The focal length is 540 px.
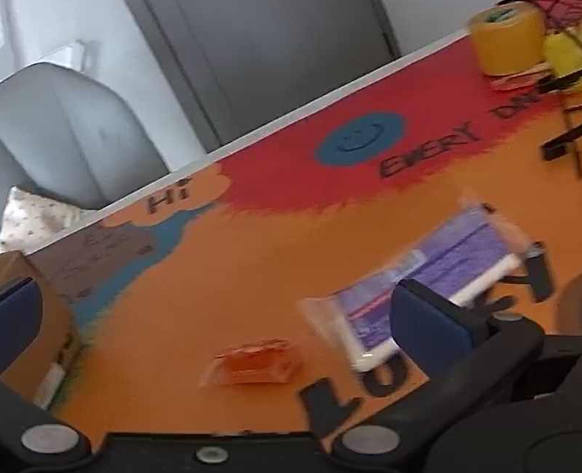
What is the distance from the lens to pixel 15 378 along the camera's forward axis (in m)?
0.346

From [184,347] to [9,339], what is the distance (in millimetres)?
287

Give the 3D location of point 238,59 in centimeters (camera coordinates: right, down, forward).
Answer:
(-19.3, -66.8, 199.2)

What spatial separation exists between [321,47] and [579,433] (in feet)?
6.985

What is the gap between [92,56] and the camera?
184.3 cm

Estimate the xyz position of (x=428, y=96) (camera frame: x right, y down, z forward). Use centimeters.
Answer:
(14.5, -14.0, 54.0)

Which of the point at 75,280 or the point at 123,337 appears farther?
the point at 75,280

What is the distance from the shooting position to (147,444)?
0.060 metres

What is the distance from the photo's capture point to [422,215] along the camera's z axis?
40.4 cm

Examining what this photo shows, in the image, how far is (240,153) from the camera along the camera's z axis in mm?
621

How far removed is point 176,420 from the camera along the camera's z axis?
33.7cm

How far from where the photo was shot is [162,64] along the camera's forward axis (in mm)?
1921

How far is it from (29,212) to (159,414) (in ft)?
2.358

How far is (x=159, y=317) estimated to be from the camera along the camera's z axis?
0.434 metres

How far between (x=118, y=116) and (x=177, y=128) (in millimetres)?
1085

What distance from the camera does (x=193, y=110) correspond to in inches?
80.27

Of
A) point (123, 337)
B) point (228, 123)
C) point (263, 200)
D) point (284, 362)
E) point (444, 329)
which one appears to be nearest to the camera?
point (444, 329)

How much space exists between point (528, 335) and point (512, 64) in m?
0.479

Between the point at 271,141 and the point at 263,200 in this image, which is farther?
the point at 271,141

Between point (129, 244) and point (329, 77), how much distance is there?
1.724m

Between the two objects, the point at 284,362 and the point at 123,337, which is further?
the point at 123,337

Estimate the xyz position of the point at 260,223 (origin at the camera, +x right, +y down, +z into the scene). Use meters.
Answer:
(-0.027, -0.011, 0.486)

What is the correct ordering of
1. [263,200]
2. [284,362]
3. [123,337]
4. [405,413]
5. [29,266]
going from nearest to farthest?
1. [405,413]
2. [284,362]
3. [29,266]
4. [123,337]
5. [263,200]
